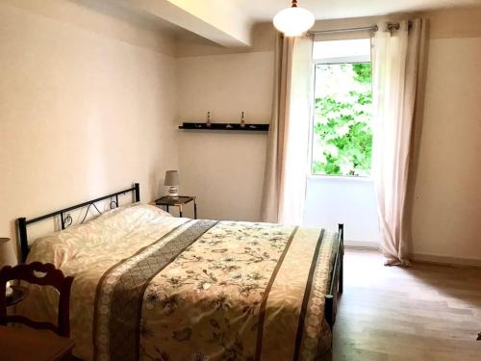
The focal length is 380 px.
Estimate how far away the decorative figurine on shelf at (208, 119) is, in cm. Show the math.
Edge pixels: (209, 111), (207, 128)
Actual size ≈ 20.8 cm
Size in pixels = √((209 - 207)² + (128 - 111)²) = 17 px
Distance from the camera = focal length × actual size / size in pixels = 380 × 20.8 / 17 = 464.9 cm
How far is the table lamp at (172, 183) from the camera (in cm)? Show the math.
Edge pixels: (171, 170), (171, 196)
Actual size ≈ 30.0 cm
Size in pixels = 196 - 170 = 26 px
Distance from the camera = focal length × actual size / size in pixels = 380 × 30.0 / 26 = 438.5 cm
